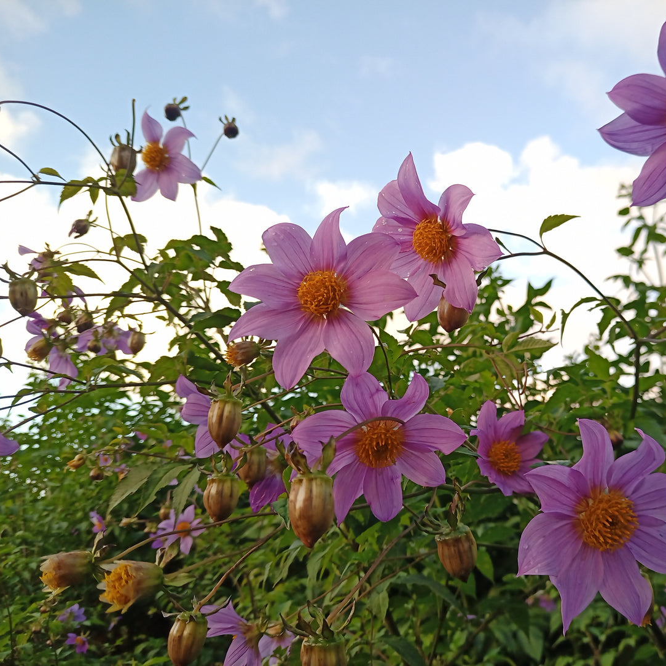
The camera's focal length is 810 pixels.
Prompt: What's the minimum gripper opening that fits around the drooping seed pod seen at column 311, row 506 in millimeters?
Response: 22 mm.

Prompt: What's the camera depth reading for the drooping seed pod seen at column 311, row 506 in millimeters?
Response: 390 mm.

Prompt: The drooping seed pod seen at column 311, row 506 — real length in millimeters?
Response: 36 mm.

